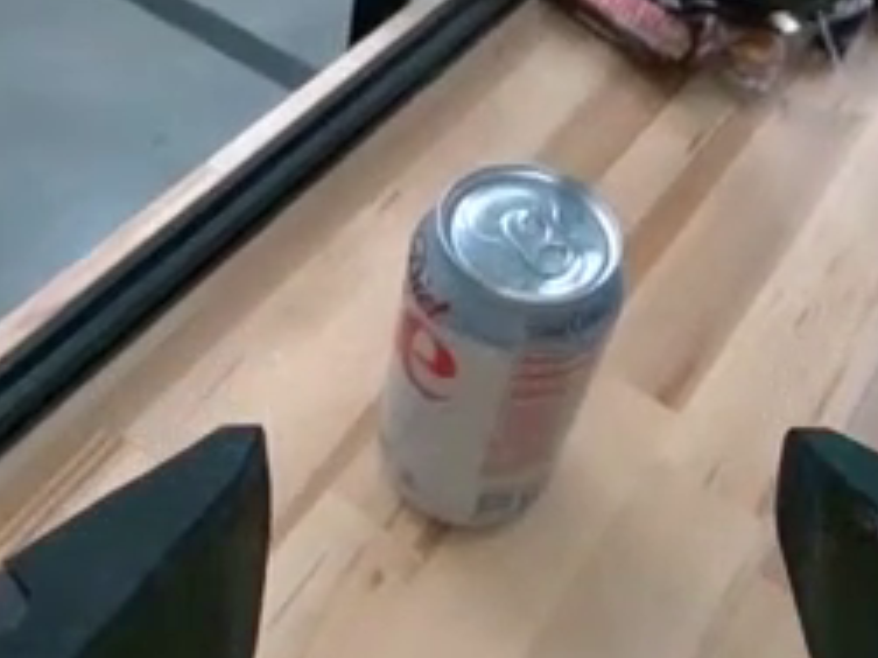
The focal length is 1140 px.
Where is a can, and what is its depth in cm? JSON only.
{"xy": [515, 281], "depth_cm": 31.6}
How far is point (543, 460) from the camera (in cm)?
37.5
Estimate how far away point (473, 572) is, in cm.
39.2
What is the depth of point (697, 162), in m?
0.547
